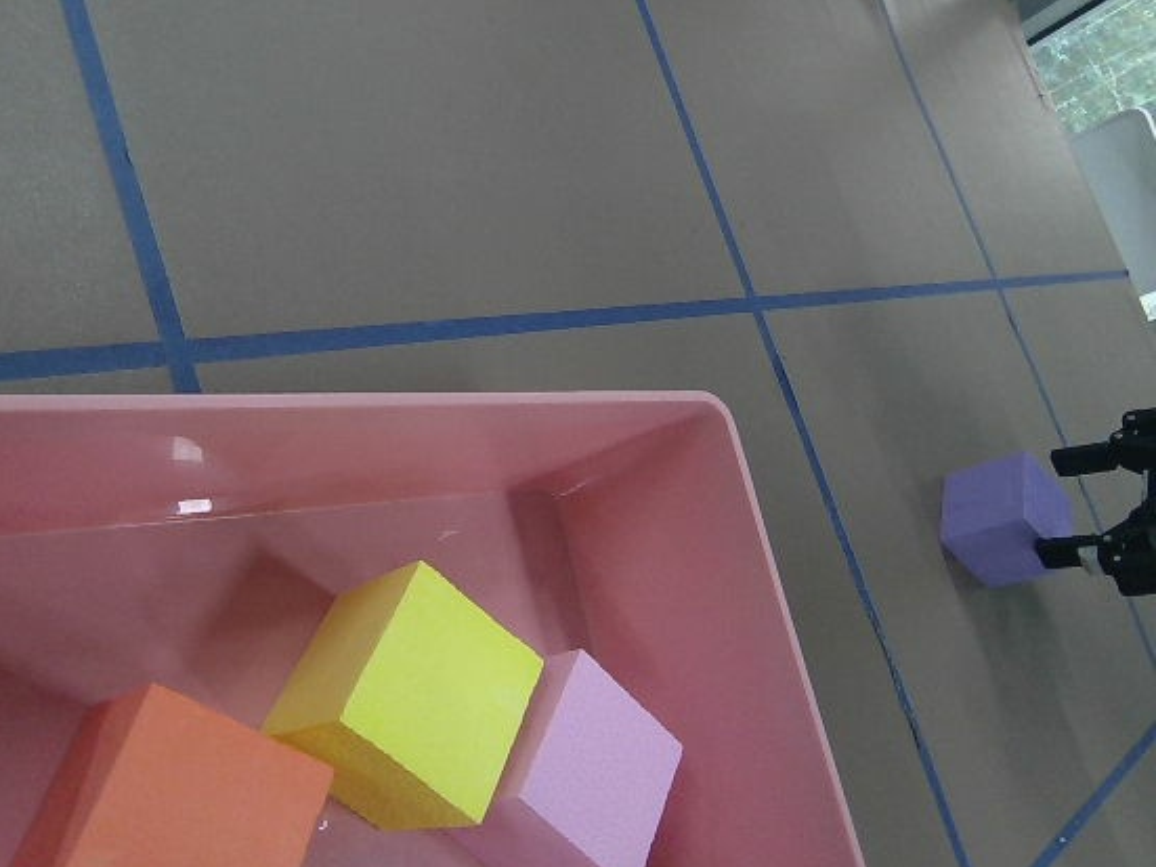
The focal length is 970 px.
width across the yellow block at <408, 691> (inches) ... 3.1
